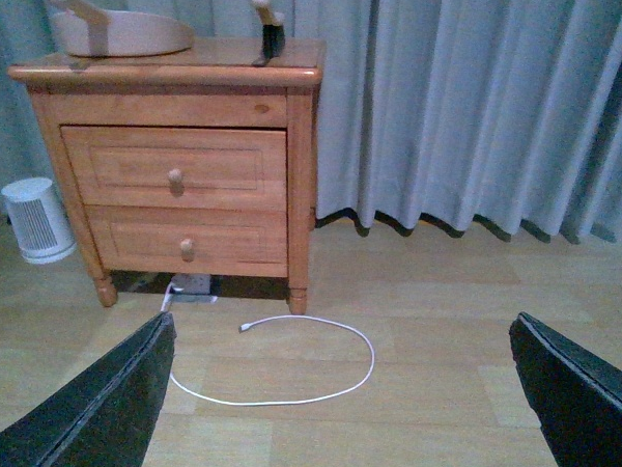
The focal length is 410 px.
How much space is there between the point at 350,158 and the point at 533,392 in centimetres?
92.1

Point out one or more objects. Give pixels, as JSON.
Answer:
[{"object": "white cable", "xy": [373, 358]}]

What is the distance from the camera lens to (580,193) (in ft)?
3.31

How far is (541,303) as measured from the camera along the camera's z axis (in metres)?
0.96

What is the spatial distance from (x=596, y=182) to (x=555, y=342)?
1.08 meters

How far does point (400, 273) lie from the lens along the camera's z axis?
1.05 metres

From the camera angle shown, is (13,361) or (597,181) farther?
(597,181)

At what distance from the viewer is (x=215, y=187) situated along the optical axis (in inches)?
28.53

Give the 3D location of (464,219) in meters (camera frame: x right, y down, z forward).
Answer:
(0.372, -0.034, 1.000)

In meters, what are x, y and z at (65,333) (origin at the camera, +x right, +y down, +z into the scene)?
(-0.496, 0.202, 0.821)

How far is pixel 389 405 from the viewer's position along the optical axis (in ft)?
2.35

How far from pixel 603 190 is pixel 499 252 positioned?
0.913ft

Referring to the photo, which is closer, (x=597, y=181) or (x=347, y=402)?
(x=347, y=402)

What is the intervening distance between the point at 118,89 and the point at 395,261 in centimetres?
75.5

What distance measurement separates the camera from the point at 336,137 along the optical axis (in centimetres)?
95.1

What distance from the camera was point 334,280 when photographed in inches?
40.62

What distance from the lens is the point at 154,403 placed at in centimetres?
9.0
